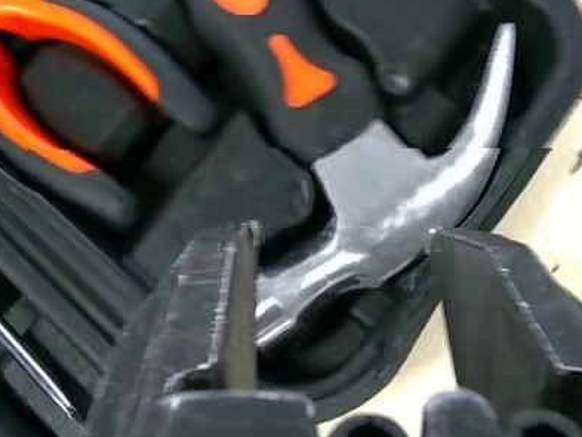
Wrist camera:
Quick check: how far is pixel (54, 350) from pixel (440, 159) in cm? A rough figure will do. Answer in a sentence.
The 3D distance between pixel (54, 350) and pixel (440, 159) comes to 11 centimetres.

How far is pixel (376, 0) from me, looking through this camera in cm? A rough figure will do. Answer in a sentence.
The distance from the camera to pixel (376, 0) is 16 centimetres.

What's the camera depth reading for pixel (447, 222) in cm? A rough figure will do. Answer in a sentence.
Pixel (447, 222) has a depth from the camera of 14 centimetres.

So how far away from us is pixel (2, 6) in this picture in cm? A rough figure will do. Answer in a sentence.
The camera sees pixel (2, 6) at a depth of 18 centimetres.

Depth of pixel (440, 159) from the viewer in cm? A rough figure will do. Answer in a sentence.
From the viewpoint of this photo, pixel (440, 159) is 15 centimetres away.

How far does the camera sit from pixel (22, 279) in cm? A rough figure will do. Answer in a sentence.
The depth of pixel (22, 279) is 16 centimetres.

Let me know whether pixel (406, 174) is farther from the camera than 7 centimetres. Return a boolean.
true

